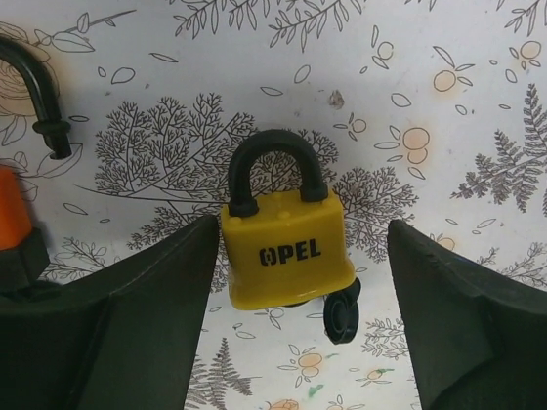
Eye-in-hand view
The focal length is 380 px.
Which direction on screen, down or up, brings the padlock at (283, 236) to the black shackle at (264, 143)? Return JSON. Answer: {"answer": "up"}
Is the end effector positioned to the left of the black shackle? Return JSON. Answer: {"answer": false}
